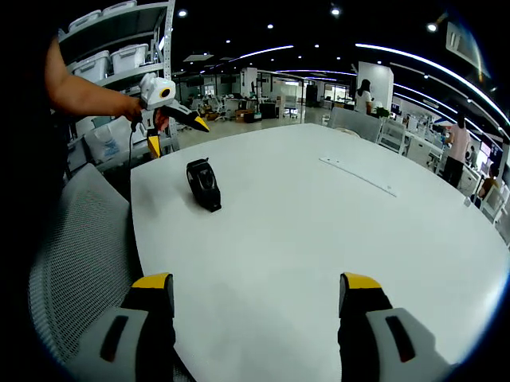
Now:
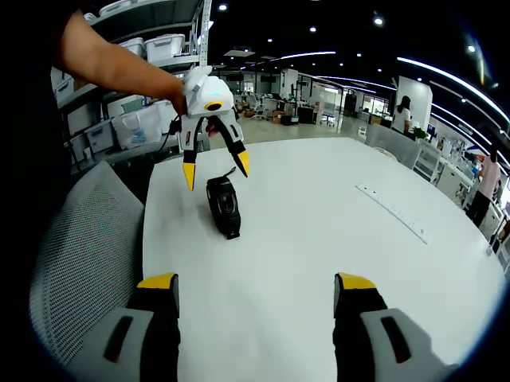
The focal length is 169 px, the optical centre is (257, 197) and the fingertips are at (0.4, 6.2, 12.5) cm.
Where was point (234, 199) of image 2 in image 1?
[213, 175]
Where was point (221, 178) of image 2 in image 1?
[199, 160]
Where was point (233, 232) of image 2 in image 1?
[216, 204]
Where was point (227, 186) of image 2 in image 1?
[205, 165]
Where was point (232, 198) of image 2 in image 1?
[211, 174]
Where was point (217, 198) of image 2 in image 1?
[198, 175]
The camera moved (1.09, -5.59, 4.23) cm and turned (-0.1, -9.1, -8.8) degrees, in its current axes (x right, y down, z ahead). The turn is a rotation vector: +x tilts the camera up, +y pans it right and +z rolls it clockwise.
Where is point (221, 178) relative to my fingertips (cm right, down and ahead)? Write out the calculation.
In image 1: (199, 160)
Lens distortion: too large to triangulate
Depth by eye ≈ 30.1 cm
Right of the camera = (x - centre x) × depth / focal length = (221 - 257) × 30.1 / 169 = -6.4 cm
Down from the camera = (y - centre y) × depth / focal length = (178 - 197) × 30.1 / 169 = -3.4 cm
From the fingertips = (right, down, depth) - fingertips = (-6.4, -3.4, 30.1) - (0.4, 6.2, 12.5) = (-6.8, -9.6, 17.6) cm
If I closed now, would that point be between the fingertips? no
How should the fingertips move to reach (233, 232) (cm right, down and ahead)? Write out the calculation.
In image 1: (216, 204)
Lens distortion: small
With the camera's turn undone = (216, 204) rotated by (0.1, 9.1, 8.8) degrees = (243, 199)
Parallax in y = 199 - 232 = -33 px
Pixels from centre = 199 - 197 = 2 px
Depth = (focal length × move down - pixels from centre × move ahead) / parallax = (169 × (-5.59) - 2 × 4.23) / (-33) = (-944.71 - 8.46) / (-33) = -953.17 / (-33) = 28.9 cm
Right of the camera ≈ -4.1 cm
Down from the camera ≈ 6.2 cm
From the fingertips = (right, down, depth) - fingertips = (-4.1, 6.2, 28.9) - (0.4, 6.2, 12.5) = (-4.5, 0.0, 16.4) cm
If I closed now, would that point be between the fingertips? no
